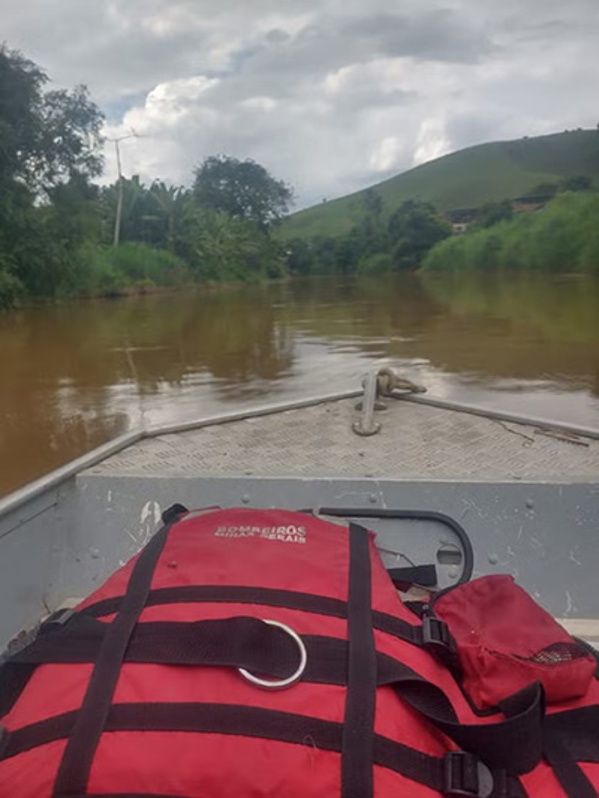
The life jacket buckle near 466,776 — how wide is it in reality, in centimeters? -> 5.3
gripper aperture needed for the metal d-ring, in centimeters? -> 6.5
